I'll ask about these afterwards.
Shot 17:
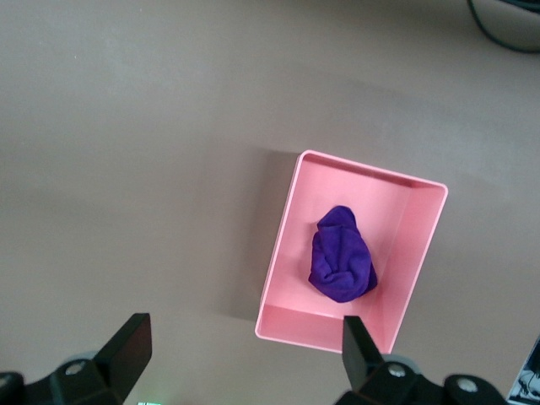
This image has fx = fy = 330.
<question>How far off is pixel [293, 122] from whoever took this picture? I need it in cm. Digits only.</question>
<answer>57.8</answer>
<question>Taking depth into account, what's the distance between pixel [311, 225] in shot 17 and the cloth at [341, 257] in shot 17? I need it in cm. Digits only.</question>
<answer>8.1</answer>
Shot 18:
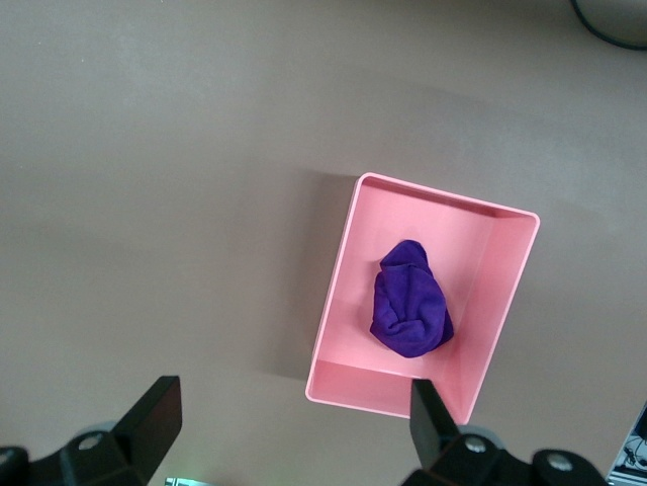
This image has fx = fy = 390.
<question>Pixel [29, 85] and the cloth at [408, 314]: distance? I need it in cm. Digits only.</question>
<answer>62.0</answer>
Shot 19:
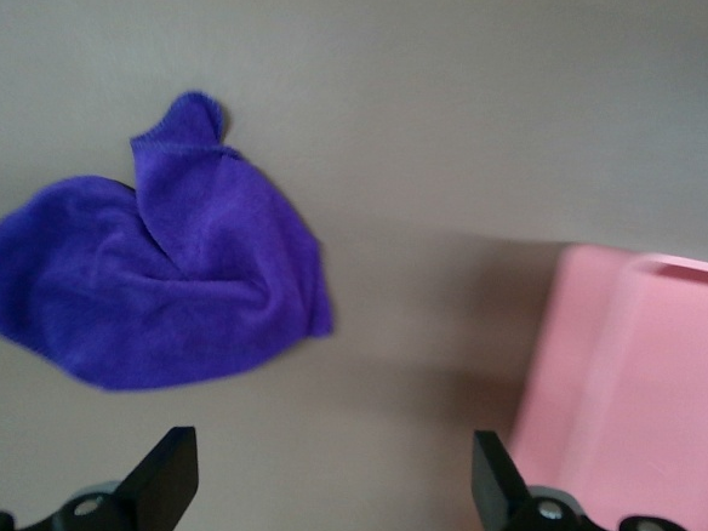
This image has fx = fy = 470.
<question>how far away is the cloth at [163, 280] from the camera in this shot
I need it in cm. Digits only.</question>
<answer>31.2</answer>
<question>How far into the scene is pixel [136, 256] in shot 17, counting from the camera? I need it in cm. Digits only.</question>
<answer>61.5</answer>
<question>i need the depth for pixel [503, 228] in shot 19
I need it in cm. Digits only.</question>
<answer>31.8</answer>
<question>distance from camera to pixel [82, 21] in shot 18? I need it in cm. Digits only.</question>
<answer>51.8</answer>
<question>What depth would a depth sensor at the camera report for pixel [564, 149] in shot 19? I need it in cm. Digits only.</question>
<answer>30.6</answer>
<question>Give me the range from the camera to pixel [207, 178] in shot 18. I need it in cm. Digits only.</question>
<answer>56.9</answer>
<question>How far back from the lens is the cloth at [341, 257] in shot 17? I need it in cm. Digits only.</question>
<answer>58.3</answer>
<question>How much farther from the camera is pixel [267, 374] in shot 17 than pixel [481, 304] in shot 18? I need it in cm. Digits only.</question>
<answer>9.0</answer>
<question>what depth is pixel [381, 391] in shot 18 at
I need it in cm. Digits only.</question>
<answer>59.6</answer>
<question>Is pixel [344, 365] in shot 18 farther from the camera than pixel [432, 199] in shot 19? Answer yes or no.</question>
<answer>yes</answer>
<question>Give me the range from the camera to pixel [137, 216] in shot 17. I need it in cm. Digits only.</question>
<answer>59.9</answer>
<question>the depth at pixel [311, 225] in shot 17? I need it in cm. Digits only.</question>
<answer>61.6</answer>
